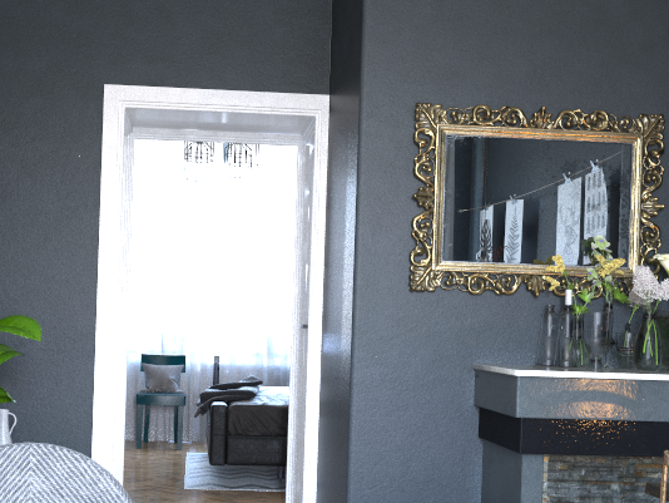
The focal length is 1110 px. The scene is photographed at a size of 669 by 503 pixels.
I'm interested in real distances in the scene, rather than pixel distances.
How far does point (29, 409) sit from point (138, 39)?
6.37ft

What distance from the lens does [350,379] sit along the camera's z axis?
454cm

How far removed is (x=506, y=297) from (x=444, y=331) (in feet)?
0.97

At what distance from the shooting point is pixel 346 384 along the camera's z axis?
4.65 m

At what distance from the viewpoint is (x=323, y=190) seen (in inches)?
224

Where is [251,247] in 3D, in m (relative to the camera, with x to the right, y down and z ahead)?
(-0.77, -0.03, 10.17)

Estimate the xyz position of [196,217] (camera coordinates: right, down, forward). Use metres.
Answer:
(-1.26, -0.31, 10.11)

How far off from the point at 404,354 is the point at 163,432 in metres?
5.87

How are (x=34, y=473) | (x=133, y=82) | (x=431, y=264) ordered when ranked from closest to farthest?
1. (x=34, y=473)
2. (x=431, y=264)
3. (x=133, y=82)

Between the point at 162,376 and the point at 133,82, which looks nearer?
the point at 133,82

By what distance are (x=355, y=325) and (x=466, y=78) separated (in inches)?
44.0

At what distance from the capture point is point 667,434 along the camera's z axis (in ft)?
13.4

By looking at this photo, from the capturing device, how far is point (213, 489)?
23.7 ft

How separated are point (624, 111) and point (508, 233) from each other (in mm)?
718

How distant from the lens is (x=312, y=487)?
5.58 metres

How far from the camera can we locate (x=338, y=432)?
4.82 meters

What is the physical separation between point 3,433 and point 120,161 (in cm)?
147

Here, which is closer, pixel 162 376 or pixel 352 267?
pixel 352 267

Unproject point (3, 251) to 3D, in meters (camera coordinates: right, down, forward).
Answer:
(-1.66, 0.00, 5.50)

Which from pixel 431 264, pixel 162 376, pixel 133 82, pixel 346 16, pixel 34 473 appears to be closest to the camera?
pixel 34 473

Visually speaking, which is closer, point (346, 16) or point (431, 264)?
point (431, 264)

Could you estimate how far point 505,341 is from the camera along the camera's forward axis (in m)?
4.62

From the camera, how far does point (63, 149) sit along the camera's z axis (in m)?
5.57
